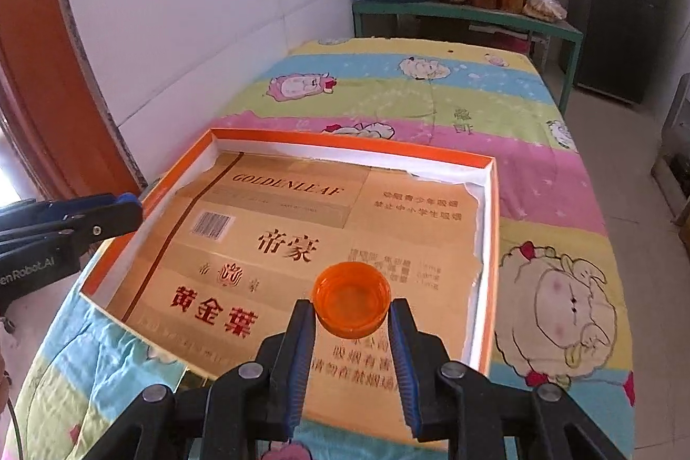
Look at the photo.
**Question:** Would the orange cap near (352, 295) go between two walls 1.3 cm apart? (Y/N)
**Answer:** N

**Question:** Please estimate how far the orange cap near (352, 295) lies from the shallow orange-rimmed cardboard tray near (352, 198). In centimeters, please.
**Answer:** 16.5

